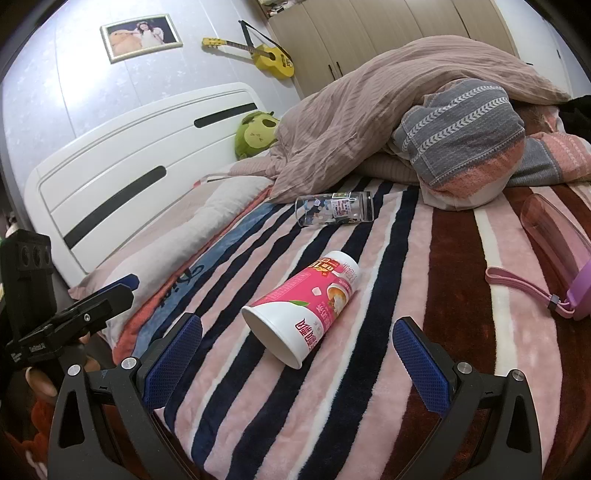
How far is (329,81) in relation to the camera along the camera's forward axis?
5.550 feet

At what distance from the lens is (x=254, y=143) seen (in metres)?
1.089

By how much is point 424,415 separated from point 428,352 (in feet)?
0.348

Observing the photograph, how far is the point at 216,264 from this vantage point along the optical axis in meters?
0.458

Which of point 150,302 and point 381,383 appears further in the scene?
point 150,302

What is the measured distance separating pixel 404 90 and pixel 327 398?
50.9 centimetres

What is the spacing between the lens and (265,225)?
0.536m

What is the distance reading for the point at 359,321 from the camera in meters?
0.222

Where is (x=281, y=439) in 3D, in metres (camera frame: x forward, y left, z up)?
(0.144, 0.013, -0.176)

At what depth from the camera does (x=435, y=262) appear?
9.35 inches

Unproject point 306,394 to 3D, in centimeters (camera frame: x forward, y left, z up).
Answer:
(17.8, -1.0, -14.4)

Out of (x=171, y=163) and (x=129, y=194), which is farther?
(x=171, y=163)

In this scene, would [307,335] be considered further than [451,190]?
No

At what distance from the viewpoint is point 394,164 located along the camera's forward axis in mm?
482

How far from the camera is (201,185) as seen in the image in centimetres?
84.7

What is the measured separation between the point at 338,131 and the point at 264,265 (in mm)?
365

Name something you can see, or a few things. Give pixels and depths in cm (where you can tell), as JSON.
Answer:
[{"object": "glass", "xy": [334, 212]}, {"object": "striped blanket", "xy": [370, 406], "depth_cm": 14.3}]

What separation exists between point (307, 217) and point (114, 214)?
0.752 meters
